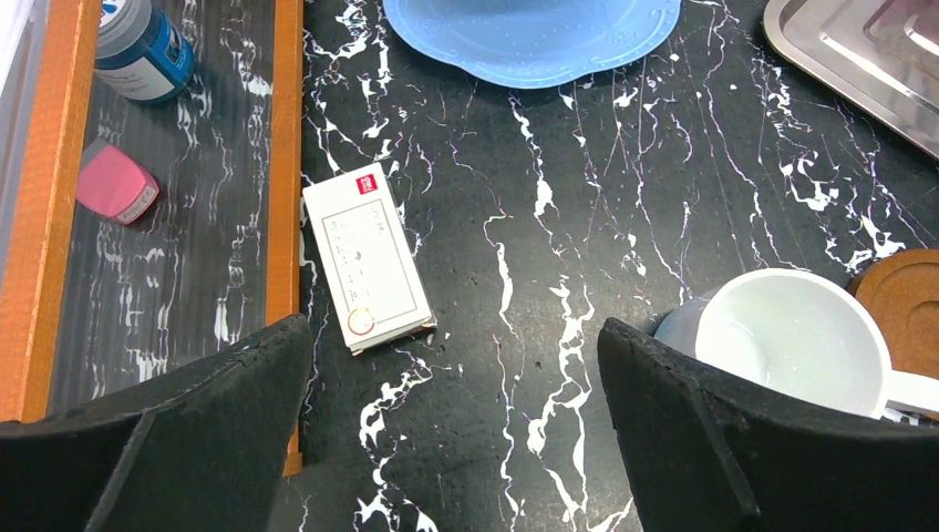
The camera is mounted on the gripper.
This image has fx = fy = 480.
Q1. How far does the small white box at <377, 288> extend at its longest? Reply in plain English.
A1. The overall length of the small white box at <377, 288> works out to 11.3 centimeters.

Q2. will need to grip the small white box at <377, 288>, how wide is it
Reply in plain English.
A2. Side to side, the width of the small white box at <377, 288> is about 5.4 centimeters.

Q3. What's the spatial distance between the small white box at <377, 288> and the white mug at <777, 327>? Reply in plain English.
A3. The actual distance between the small white box at <377, 288> and the white mug at <777, 327> is close to 22.8 centimeters.

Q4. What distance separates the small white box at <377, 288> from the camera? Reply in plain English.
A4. The z-distance from the camera to the small white box at <377, 288> is 29.5 centimeters.

